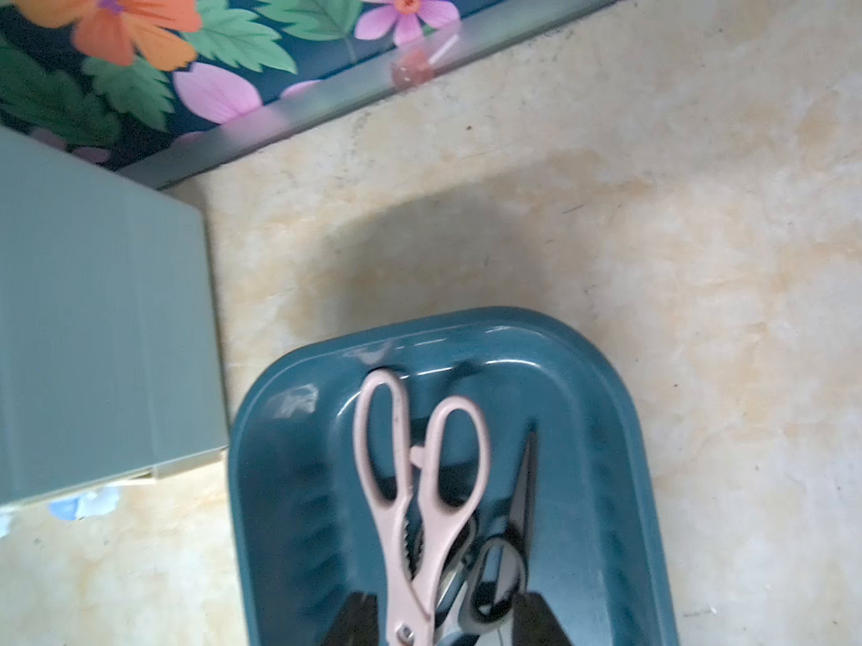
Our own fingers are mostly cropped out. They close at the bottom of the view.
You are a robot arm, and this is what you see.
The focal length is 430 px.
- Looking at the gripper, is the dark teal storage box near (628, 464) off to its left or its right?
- right
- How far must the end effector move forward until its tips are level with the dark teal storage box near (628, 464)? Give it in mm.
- around 56 mm
